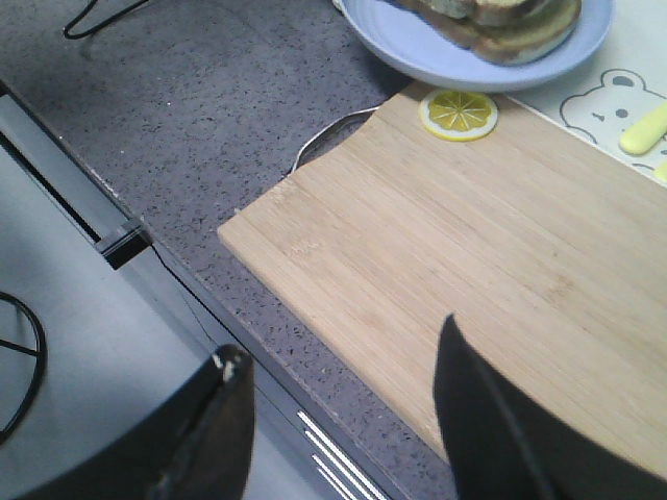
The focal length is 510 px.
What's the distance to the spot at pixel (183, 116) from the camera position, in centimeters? approx. 42.6 cm
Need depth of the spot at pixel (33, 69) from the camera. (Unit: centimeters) approx. 46.4 cm
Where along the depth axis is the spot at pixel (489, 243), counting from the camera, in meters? approx. 0.333 m
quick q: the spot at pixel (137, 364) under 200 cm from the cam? yep
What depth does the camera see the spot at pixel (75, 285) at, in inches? approx. 48.2 in
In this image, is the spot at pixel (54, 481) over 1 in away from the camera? yep
